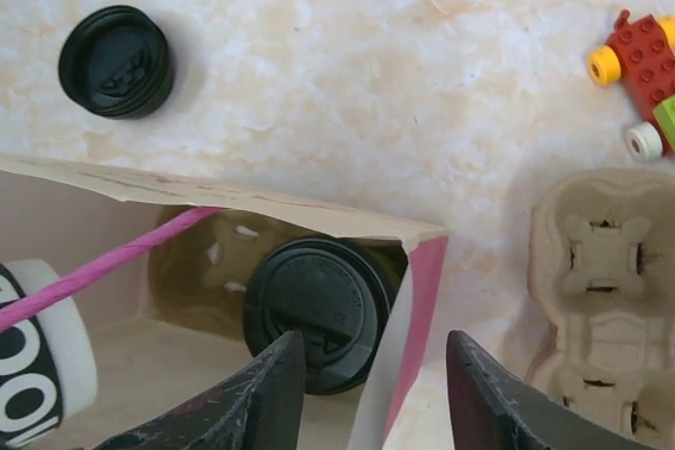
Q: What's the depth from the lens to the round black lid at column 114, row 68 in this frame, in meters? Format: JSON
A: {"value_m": 0.431}
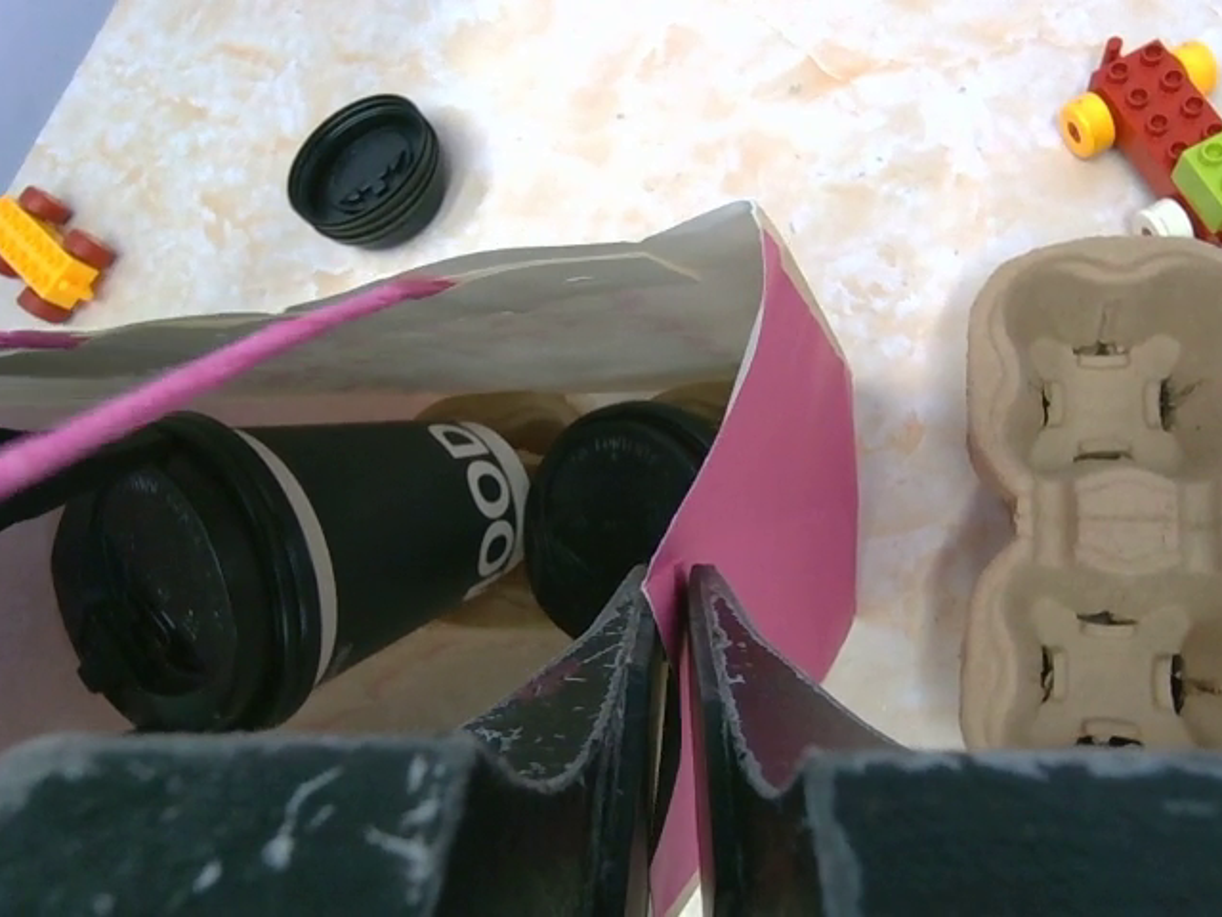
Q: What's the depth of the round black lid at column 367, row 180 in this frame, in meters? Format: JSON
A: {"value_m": 0.488}
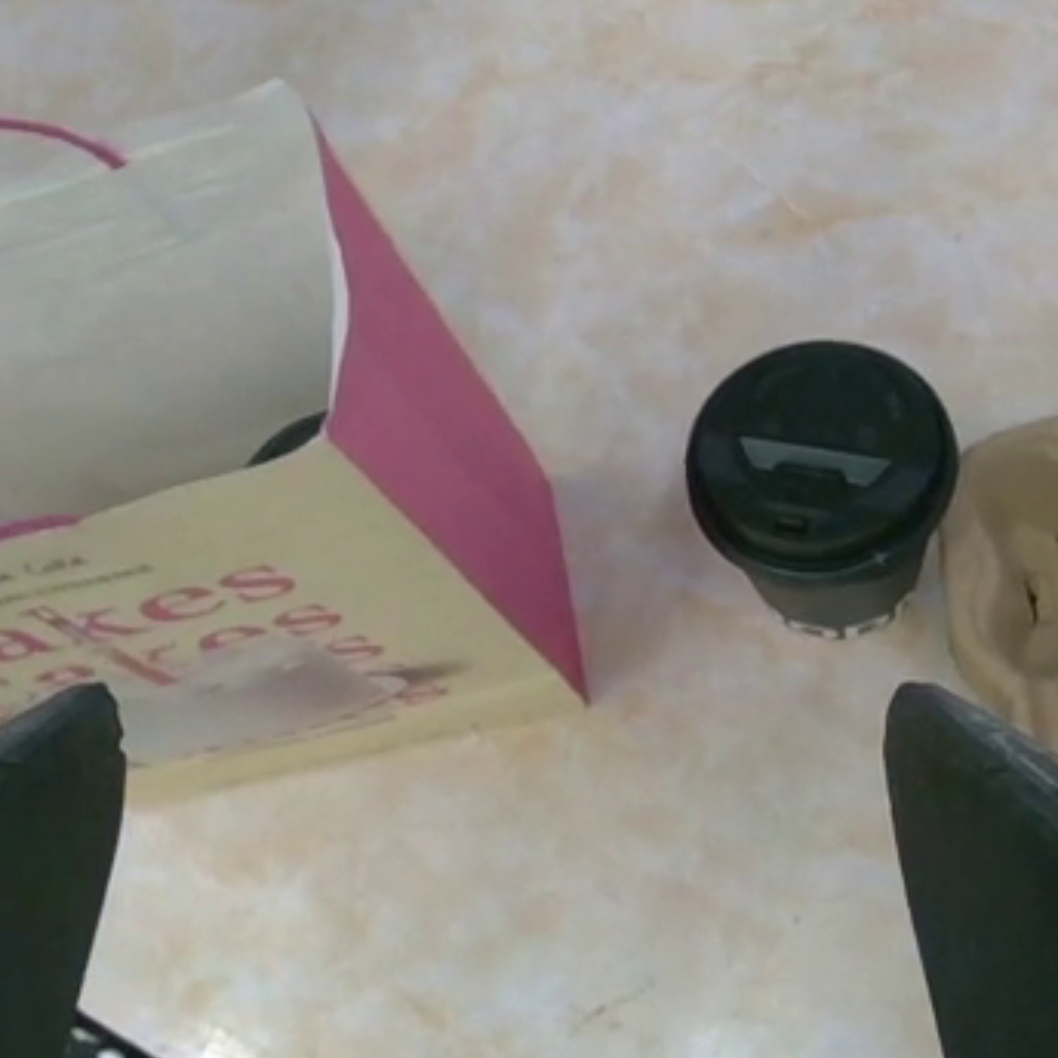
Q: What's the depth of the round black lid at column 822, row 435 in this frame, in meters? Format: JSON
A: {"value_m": 0.444}
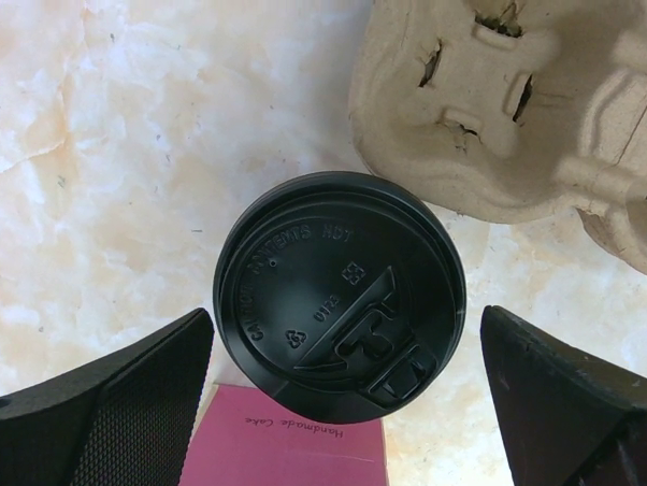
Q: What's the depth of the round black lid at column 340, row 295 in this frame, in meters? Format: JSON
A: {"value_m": 0.154}
